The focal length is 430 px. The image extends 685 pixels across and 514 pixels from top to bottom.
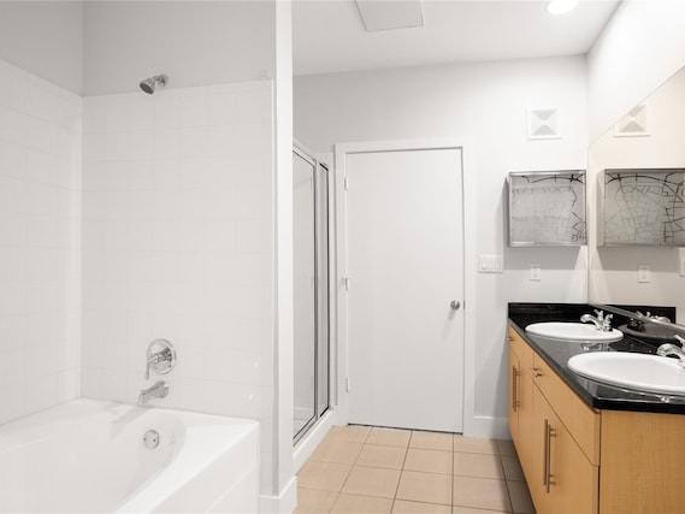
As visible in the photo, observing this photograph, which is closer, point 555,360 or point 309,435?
point 555,360

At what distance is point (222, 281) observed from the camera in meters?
2.03

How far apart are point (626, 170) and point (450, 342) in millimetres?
1567

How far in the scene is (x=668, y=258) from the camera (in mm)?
1856

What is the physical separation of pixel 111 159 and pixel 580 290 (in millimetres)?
2990

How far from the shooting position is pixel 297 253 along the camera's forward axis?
8.84ft

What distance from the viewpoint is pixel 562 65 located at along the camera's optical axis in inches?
117

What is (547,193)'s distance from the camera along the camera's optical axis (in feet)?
9.42

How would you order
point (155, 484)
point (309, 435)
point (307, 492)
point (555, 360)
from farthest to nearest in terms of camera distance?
point (309, 435) > point (307, 492) > point (555, 360) > point (155, 484)

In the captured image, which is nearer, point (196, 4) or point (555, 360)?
point (555, 360)

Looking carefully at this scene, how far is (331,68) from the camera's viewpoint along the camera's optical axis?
128 inches

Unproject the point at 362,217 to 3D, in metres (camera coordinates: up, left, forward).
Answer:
(0.30, -0.16, 3.28)

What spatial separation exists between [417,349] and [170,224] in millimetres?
1962

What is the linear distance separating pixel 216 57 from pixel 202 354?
1411mm

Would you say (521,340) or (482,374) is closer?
(521,340)

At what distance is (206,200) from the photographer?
2047mm

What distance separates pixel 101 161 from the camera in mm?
2182

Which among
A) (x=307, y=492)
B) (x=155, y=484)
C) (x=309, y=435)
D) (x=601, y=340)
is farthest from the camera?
(x=309, y=435)

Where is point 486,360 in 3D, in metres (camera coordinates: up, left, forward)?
(-0.75, -1.04, 3.08)

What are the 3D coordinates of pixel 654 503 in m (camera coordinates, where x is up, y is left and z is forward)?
(-0.67, -0.84, 1.15)

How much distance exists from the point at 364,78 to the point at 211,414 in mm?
2572

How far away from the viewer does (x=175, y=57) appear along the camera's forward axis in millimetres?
2102

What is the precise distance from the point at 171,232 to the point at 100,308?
1.83 feet
